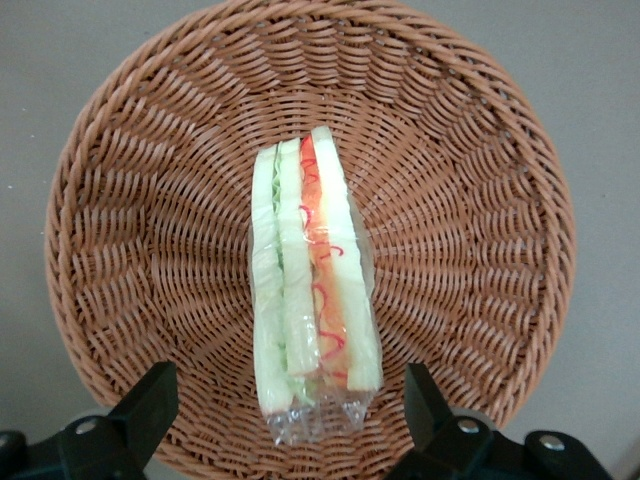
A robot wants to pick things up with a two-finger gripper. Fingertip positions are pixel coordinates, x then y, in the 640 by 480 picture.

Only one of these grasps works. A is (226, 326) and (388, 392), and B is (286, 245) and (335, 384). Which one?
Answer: A

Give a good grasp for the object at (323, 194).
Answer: [[239, 305], [384, 287]]

